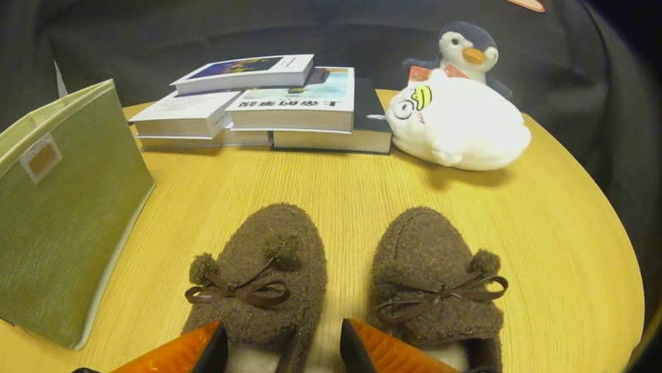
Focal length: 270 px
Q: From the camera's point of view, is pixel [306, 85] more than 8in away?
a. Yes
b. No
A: a. Yes
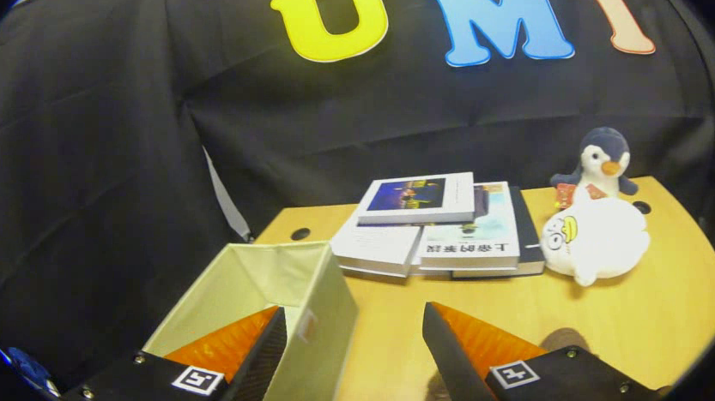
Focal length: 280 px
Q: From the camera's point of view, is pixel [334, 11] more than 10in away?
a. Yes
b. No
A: a. Yes
